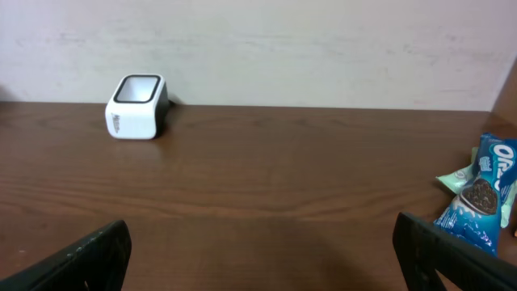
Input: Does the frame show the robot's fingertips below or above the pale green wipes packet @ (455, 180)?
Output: In the frame, the robot's fingertips are below the pale green wipes packet @ (455, 180).
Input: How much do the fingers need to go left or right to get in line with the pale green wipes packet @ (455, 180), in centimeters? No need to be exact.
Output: From here, 27 centimeters to the right.
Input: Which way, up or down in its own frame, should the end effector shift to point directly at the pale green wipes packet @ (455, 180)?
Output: It's down.
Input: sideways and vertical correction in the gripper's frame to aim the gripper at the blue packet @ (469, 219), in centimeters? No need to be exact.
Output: The alignment correction needed for the blue packet @ (469, 219) in the gripper frame is 23 centimeters to the right and 12 centimeters down.
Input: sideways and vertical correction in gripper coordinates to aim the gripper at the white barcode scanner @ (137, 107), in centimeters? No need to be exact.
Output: Go 21 centimeters to the left and 6 centimeters down.
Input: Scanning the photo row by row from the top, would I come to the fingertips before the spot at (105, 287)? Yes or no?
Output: Yes.
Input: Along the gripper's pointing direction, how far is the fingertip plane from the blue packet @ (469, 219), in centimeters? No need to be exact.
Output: 15 centimeters from the fingertips.
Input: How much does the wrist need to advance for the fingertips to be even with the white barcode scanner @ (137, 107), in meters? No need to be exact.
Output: Approximately 0.36 meters.
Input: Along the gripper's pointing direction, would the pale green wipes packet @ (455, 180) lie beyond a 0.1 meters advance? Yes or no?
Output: yes
